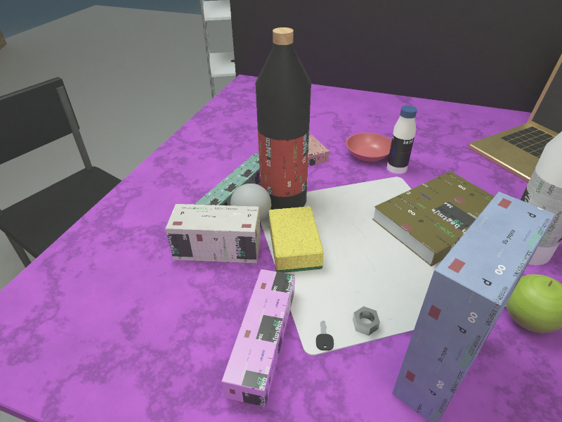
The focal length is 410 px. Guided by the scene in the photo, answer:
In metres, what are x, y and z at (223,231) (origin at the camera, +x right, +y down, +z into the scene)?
(-0.088, 0.031, 0.627)

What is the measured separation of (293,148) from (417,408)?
410 mm

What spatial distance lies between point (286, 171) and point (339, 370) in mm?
329

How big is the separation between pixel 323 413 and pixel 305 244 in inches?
9.66

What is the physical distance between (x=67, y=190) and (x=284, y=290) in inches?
54.10

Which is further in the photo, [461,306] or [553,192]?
[553,192]

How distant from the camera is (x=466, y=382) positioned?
1.679ft

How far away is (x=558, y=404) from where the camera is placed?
0.490 m

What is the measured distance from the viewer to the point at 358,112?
3.534ft

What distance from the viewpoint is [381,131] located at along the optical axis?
0.999 metres

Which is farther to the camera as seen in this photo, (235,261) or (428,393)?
(235,261)

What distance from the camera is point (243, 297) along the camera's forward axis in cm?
61.5

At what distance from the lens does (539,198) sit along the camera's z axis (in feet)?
1.967

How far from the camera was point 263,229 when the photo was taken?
72.8 centimetres

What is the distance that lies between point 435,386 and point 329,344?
15.2cm

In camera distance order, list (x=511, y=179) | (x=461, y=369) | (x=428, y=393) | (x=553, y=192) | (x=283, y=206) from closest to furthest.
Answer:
(x=461, y=369), (x=428, y=393), (x=553, y=192), (x=283, y=206), (x=511, y=179)

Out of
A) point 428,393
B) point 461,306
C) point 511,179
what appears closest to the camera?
point 461,306

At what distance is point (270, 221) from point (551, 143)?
43.1 centimetres

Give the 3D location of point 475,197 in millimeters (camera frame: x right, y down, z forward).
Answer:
(354, -24, 744)

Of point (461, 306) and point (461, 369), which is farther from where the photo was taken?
point (461, 369)

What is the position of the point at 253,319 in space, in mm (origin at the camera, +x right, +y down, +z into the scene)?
(-36, 142, 534)

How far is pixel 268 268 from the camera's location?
0.661m

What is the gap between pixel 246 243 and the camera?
641 millimetres
